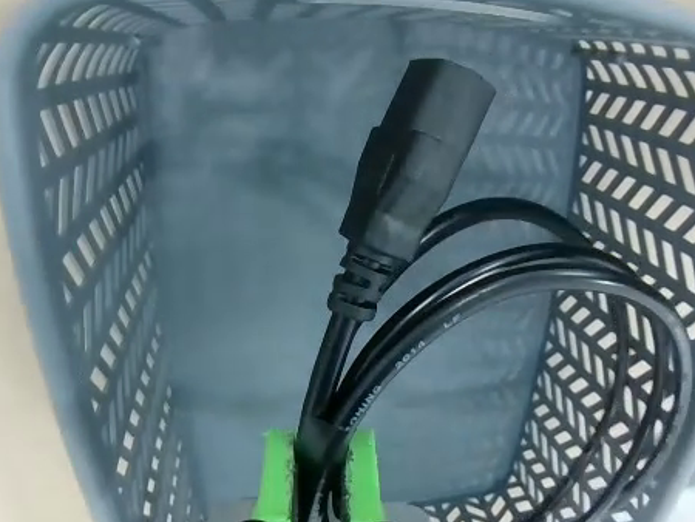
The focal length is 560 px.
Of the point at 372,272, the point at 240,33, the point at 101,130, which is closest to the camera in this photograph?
the point at 372,272

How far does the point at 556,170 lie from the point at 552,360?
0.10m

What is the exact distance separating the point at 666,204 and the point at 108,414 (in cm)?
21.7

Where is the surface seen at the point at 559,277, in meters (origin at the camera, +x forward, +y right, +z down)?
(0.126, 0.050, 0.003)

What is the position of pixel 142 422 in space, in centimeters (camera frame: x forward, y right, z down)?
(20.0, -7.9, 6.1)

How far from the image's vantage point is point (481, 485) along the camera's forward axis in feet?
1.10

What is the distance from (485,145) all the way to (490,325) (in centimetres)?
9.6

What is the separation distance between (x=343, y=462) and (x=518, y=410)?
0.22 m

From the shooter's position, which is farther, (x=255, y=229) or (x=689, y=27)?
(x=255, y=229)

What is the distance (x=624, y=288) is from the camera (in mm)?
128

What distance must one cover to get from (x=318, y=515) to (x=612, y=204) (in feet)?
0.61

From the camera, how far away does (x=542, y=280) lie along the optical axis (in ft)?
0.41

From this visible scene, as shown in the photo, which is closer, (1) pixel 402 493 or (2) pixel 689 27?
(2) pixel 689 27

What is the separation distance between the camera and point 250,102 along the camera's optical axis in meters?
0.23

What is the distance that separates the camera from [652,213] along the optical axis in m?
0.21

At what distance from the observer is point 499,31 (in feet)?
0.75

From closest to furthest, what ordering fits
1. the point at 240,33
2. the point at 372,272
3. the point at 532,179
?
the point at 372,272 → the point at 240,33 → the point at 532,179

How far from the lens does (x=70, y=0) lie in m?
0.09

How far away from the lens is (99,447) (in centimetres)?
14.3

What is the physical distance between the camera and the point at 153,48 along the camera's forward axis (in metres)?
0.21

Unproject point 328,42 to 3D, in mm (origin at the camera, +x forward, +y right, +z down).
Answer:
(221, -8, -91)

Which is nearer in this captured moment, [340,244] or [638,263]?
[638,263]

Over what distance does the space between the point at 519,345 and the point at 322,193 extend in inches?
5.49
